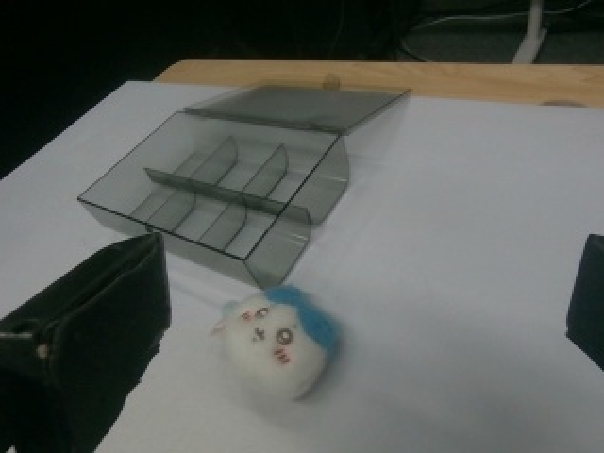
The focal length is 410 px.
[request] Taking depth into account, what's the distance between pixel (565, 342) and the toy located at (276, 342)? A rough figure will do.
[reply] I get 15 cm.
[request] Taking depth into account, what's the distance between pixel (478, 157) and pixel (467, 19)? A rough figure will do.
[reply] I get 172 cm.
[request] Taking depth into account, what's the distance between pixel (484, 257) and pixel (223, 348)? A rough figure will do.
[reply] I get 17 cm.
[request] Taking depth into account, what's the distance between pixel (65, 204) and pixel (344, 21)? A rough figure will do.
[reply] I get 128 cm.
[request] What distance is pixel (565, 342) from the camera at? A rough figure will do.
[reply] It's about 20 cm away.
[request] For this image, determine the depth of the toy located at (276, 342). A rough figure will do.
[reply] Looks like 21 cm.
